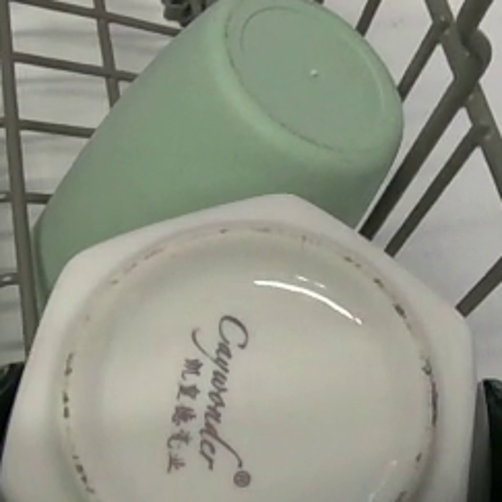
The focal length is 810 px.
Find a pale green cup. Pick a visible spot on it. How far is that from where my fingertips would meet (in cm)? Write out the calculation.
Where the fingertips would meet: at (252, 394), depth ≈ 14.9 cm
Pale green cup: at (271, 98), depth ≈ 17.0 cm
Ahead = object depth − fingertip depth = 17.0 − 14.9 = 2.1 cm
Right of the fingertips ≈ 0.3 cm
Down from the fingertips ≈ -6.0 cm
Distance = √(ahead² + right² + down²) = √(2.1² + 0.3² + (-6.0)²) = 6.4 cm
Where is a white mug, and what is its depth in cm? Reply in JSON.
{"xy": [242, 490], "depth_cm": 10.0}
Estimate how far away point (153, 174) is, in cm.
17.9
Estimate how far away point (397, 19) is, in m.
0.410
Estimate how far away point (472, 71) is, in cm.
16.7
